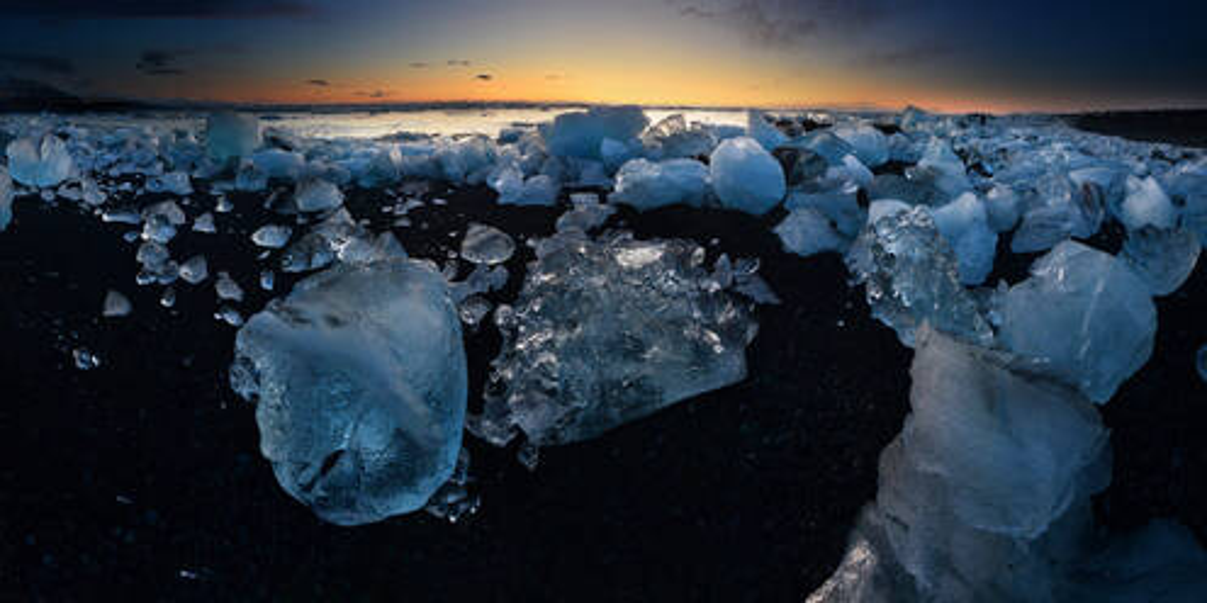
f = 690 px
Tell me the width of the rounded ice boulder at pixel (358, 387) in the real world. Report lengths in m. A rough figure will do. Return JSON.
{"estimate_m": 0.6}
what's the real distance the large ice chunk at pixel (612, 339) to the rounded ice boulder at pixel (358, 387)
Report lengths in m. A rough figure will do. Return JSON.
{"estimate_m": 0.6}
